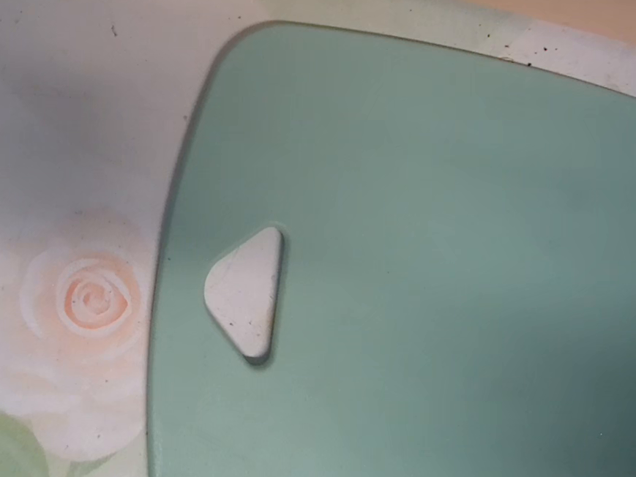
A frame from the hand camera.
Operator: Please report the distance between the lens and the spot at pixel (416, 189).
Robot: The depth is 25.9 cm.
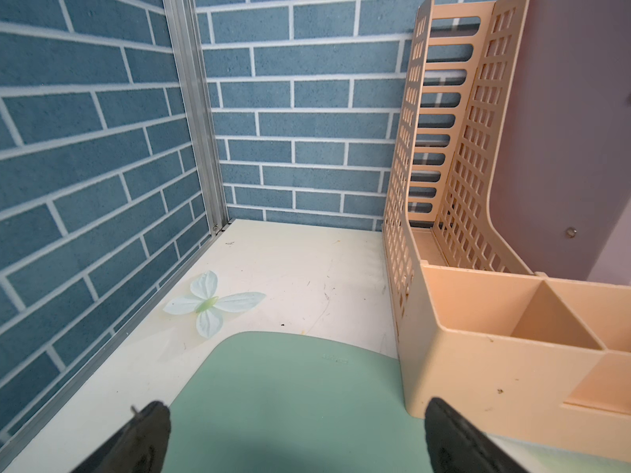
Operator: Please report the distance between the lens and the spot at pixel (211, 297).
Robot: The depth is 32.4 cm.
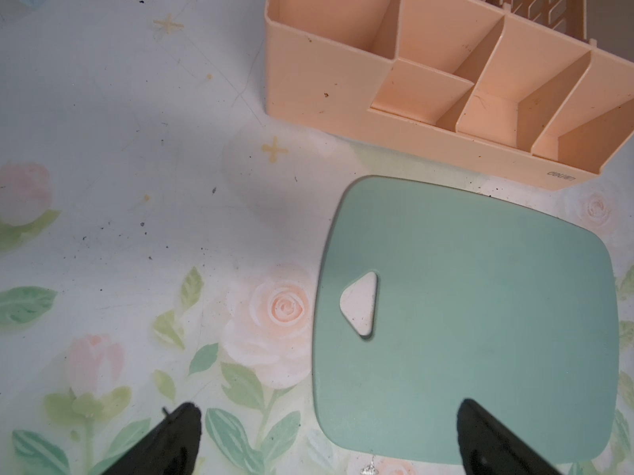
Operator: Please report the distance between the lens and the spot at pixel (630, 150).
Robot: The depth is 32.2 cm.
